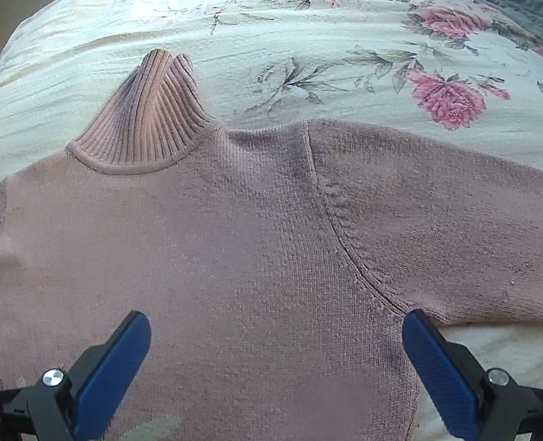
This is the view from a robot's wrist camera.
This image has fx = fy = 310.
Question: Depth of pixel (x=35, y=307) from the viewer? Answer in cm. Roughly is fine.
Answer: About 21 cm.

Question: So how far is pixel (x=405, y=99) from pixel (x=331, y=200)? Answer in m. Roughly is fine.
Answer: About 0.14 m.

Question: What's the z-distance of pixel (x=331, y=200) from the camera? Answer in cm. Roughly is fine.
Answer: About 23 cm.

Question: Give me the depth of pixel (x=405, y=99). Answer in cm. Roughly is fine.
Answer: About 26 cm.

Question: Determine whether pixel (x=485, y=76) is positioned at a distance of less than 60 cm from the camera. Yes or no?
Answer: Yes.

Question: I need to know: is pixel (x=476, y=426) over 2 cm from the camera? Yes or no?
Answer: Yes.

